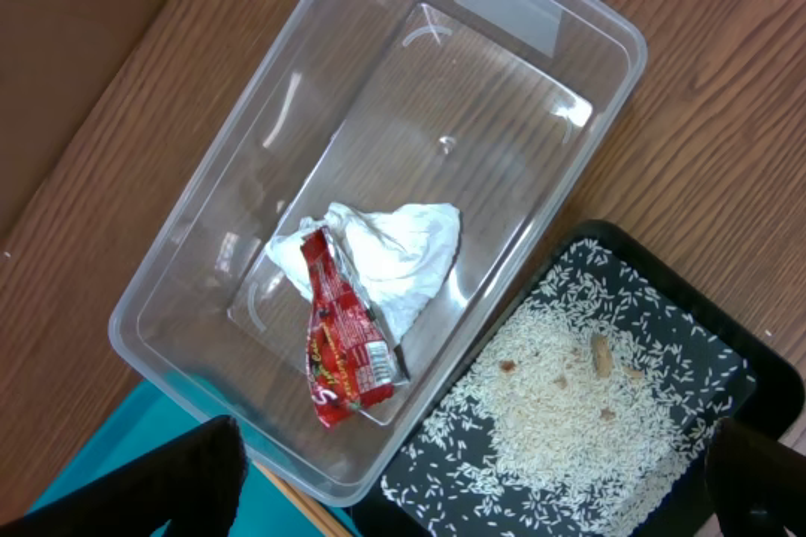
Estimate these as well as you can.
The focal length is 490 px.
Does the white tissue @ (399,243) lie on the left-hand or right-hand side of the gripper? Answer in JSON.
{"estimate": "left"}
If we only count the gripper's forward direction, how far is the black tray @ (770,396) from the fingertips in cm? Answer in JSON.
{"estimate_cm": 19.1}
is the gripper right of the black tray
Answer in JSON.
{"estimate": false}
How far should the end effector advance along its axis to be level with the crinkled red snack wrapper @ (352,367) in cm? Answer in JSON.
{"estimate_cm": 20.9}
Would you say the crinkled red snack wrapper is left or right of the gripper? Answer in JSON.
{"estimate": "left"}
